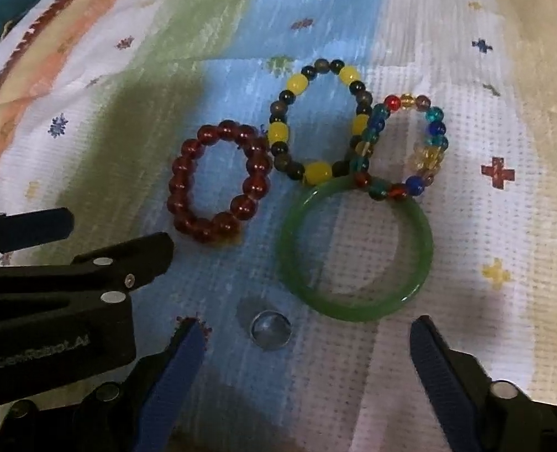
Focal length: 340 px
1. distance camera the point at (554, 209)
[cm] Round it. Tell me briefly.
Its depth is about 14 centimetres.
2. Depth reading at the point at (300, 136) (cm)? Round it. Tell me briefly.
That's 19 centimetres.
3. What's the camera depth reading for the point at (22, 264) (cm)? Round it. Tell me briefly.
It's about 20 centimetres away.
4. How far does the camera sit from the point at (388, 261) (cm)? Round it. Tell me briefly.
Around 15 centimetres.
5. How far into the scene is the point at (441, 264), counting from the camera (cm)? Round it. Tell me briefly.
Close to 15 centimetres.
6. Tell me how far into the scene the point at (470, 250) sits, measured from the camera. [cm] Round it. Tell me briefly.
Depth: 14 centimetres.
